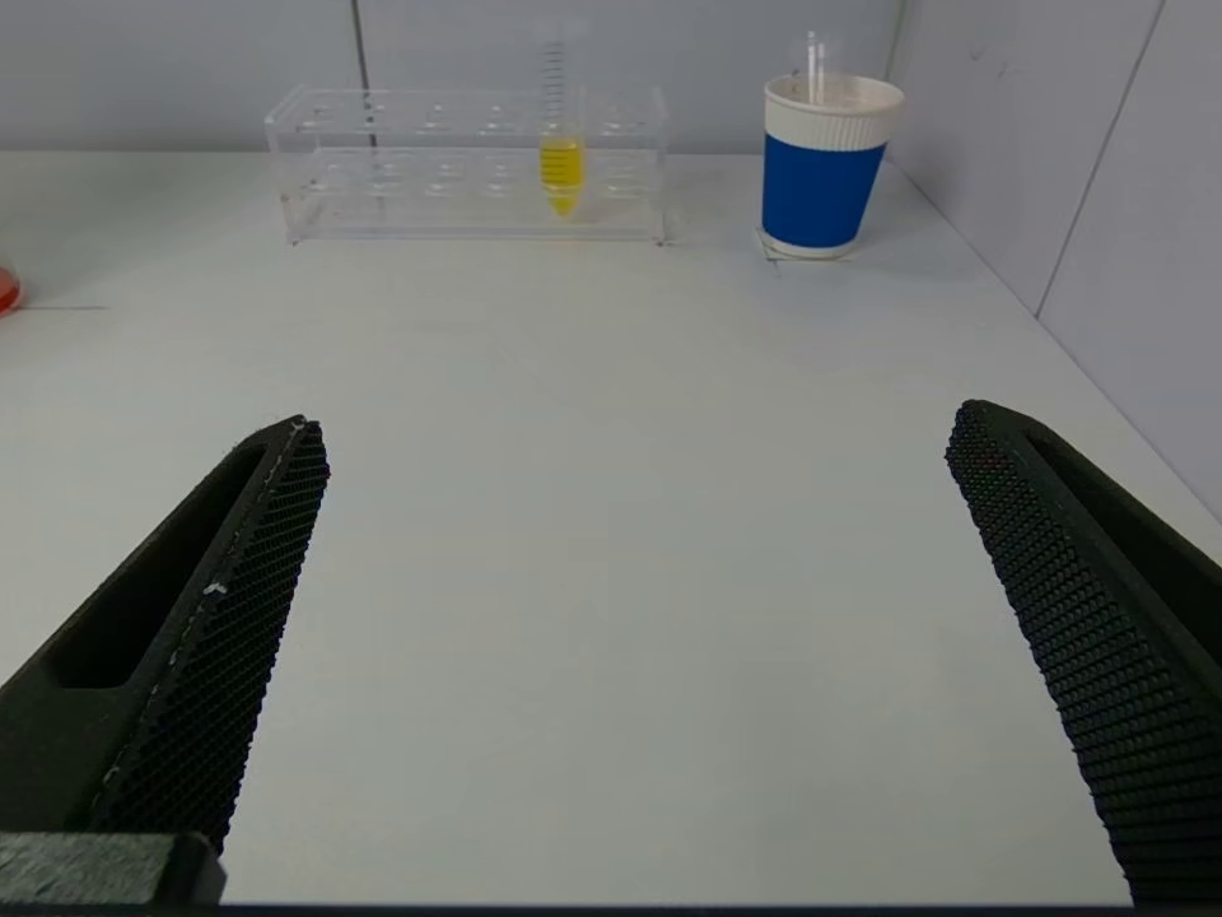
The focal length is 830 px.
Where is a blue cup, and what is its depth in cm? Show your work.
Location: (830, 131)
Endpoints: (830, 257), (835, 75)
Size in the image = √((835 - 830)² + (257 - 75)²) = 182 px
Physical size ≈ 10.7 cm
Depth = focal length × physical size / size in the image = 830 × 10.7 / 182 = 48.8 cm
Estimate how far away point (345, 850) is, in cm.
21.7
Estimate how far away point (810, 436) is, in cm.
36.4
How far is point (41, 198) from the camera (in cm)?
57.7
